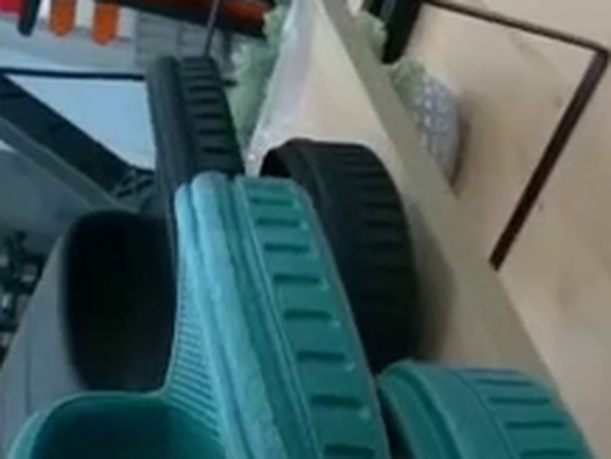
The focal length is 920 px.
- the spot at pixel (606, 457) distance from viewpoint: 37.7 cm
- the spot at pixel (527, 26) distance from lens: 52.0 cm
- farther from viewpoint the spot at pixel (252, 350) vs the spot at pixel (572, 18): the spot at pixel (572, 18)
- the spot at pixel (130, 319) depth (from camera): 22.6 cm
- the spot at pixel (330, 313) camera range: 10.9 cm
- range the spot at pixel (572, 18) to the spot at pixel (505, 74): 6.2 cm
- depth to the spot at pixel (505, 74): 54.1 cm
- Euclidean the spot at pixel (252, 350)–the spot at pixel (330, 313): 1.2 cm
